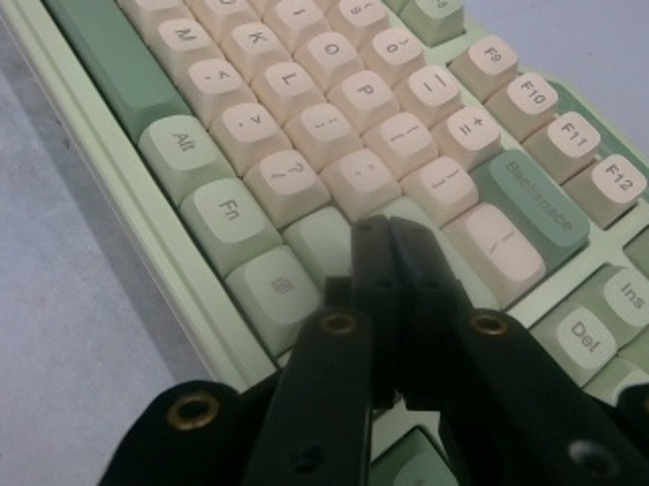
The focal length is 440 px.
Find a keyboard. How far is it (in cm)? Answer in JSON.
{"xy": [272, 120], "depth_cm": 12.4}
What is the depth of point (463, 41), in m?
0.159
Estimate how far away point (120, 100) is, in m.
0.119
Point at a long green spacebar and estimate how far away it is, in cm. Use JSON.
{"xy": [132, 84], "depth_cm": 12.1}
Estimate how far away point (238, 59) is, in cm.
13.4
